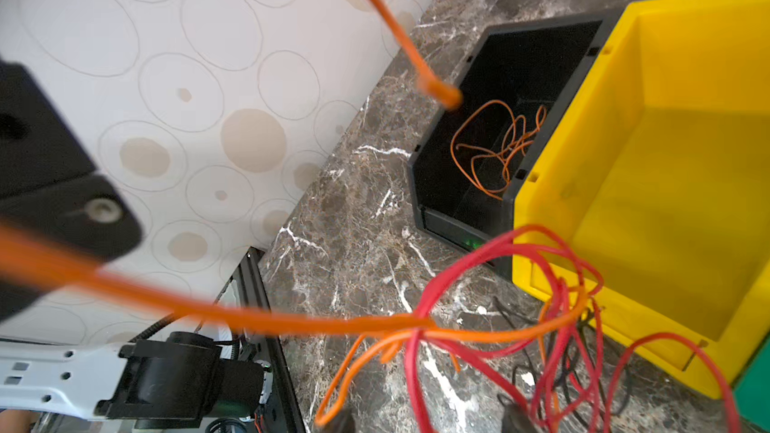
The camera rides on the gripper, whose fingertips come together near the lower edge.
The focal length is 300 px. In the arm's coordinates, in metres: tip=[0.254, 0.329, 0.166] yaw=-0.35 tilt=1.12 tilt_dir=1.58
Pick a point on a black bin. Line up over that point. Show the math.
Black bin: at (528, 63)
Spot straight below the gripper: (435, 423)
Error right in the picture ~ 0.049 m
Error up in the picture ~ 0.269 m
Picture right, in the arm's axes = (cos(yaw), sin(yaw)) = (cos(-0.35), sin(-0.35)) = (0.939, -0.343)
Picture up, in the arm's axes = (-sin(yaw), cos(yaw)) = (0.343, 0.939)
Move = error right * picture right + error up * picture up = 0.049 * (0.939, -0.343) + 0.269 * (0.343, 0.939) = (0.138, 0.236) m
Goal = tip + move = (0.254, 0.329) + (0.138, 0.236) = (0.392, 0.565) m
Distance to move = sqrt(0.138**2 + 0.236**2) = 0.273 m
Lined up before the move (within 0.02 m)? 0.273 >= 0.02, so no
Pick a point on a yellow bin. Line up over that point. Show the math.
Yellow bin: at (691, 176)
Spot straight below the gripper: (435, 423)
Error right in the picture ~ 0.120 m
Error up in the picture ~ 0.138 m
Picture right, in the arm's axes = (cos(yaw), sin(yaw)) = (cos(-0.35), sin(-0.35)) = (0.939, -0.343)
Picture up, in the arm's axes = (-sin(yaw), cos(yaw)) = (0.343, 0.939)
Move = error right * picture right + error up * picture up = 0.120 * (0.939, -0.343) + 0.138 * (0.343, 0.939) = (0.160, 0.088) m
Goal = tip + move = (0.254, 0.329) + (0.160, 0.088) = (0.414, 0.417) m
Distance to move = sqrt(0.160**2 + 0.088**2) = 0.183 m
Lined up before the move (within 0.02 m)? 0.183 >= 0.02, so no
